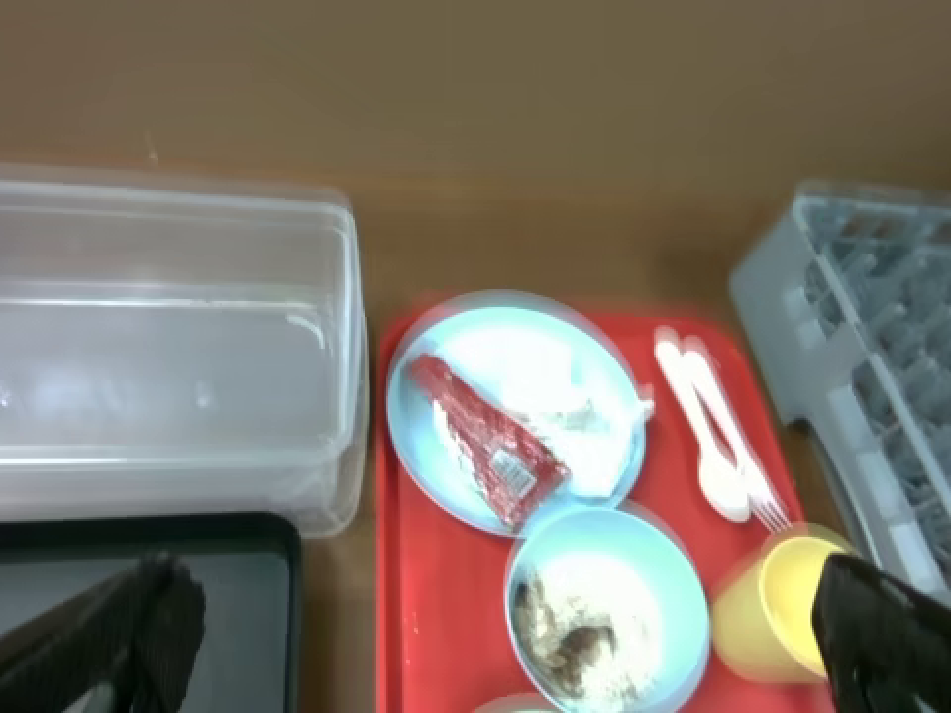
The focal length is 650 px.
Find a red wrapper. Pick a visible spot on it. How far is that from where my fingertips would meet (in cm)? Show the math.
Where the fingertips would meet: pixel (501, 584), depth: about 9.5 cm
Red wrapper: pixel (518, 472), depth: about 41.8 cm
Ahead = object depth - fingertip depth = 41.8 - 9.5 = 32.3 cm
Right of the fingertips: about 0.8 cm
Down from the fingertips: about 4.1 cm
Distance = sqrt(ahead^2 + right^2 + down^2) = sqrt(32.3^2 + 0.8^2 + 4.1^2) = 32.6 cm
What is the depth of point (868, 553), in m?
0.464
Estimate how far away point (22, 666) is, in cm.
6.3
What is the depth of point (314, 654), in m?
0.362
